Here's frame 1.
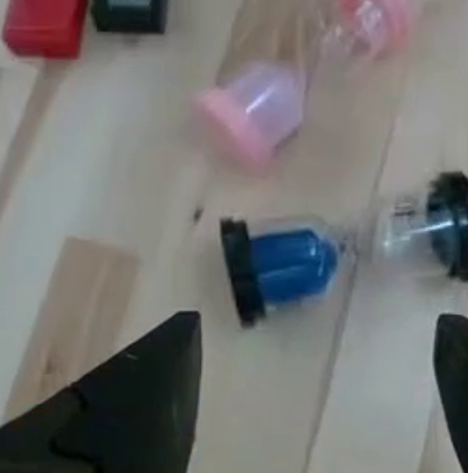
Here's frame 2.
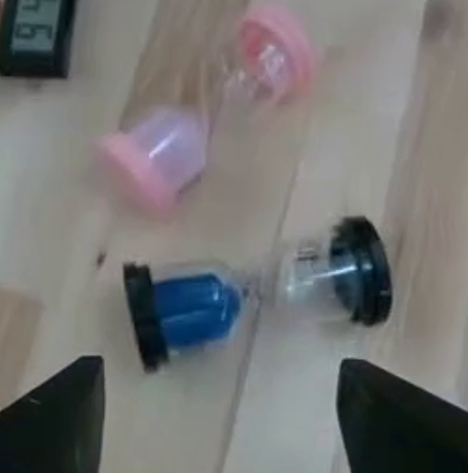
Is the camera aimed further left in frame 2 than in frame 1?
no
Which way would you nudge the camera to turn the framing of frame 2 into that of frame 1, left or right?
left
